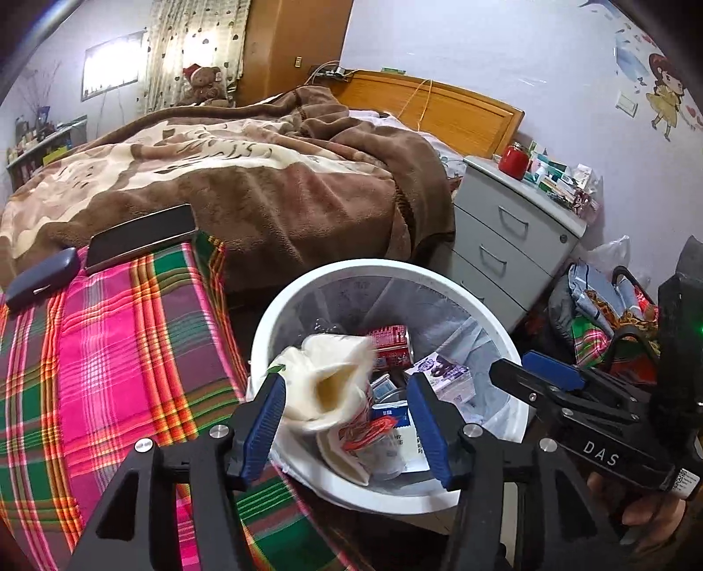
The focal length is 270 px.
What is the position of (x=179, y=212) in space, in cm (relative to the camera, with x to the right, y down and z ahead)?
(-22.0, -12.4, 28.4)

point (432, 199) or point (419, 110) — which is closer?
point (432, 199)

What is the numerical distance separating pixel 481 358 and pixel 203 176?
577 mm

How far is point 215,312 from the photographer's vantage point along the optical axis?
0.733 ft

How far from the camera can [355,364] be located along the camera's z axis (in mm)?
168

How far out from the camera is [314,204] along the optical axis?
556 millimetres

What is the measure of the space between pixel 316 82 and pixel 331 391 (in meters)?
1.944

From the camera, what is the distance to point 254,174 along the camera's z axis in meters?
0.505

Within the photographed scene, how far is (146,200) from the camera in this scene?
367mm

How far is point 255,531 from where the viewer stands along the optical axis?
10.8 centimetres

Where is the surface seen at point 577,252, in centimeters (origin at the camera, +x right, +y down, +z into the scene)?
(66.0, -16.1, 56.3)

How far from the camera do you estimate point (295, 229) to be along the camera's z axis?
535 mm

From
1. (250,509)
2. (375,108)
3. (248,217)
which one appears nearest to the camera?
(250,509)

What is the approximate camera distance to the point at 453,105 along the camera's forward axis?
2.891ft

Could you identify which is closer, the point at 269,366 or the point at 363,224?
the point at 269,366

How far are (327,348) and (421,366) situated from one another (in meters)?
0.149

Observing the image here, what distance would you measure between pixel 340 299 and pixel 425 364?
0.387 ft

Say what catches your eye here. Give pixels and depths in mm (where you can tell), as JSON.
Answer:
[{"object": "plaid-covered table", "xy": [110, 352]}, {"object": "crumpled white paper bag", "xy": [327, 378], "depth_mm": 164}, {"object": "white trash bin", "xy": [483, 321], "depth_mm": 260}]
